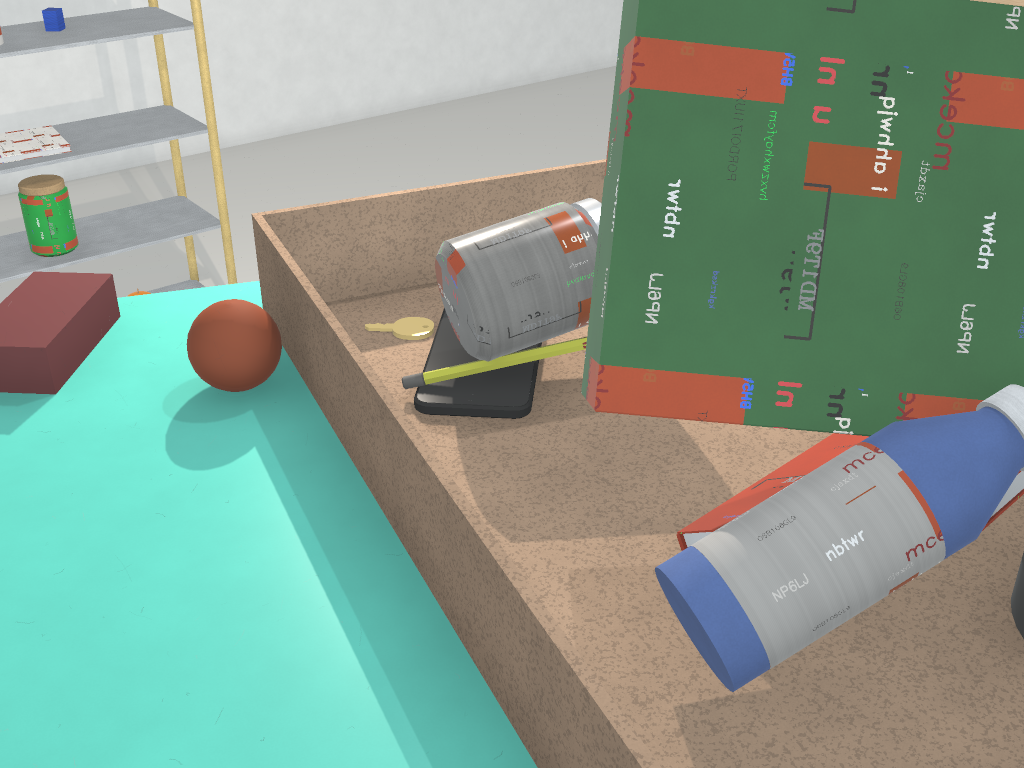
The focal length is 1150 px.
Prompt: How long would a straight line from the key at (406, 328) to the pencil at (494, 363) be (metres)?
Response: 0.11 m.

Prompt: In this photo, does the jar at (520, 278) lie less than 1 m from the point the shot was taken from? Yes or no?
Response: Yes.

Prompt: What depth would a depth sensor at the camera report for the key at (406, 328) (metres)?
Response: 0.78 m.

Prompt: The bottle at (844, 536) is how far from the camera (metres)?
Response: 0.40 m.

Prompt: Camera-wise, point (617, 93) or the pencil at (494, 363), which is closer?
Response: Point (617, 93).

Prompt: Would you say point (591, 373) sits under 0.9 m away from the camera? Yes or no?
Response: Yes.

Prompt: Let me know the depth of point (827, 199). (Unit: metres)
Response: 0.51 m.

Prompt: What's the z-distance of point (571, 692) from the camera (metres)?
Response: 0.40 m.

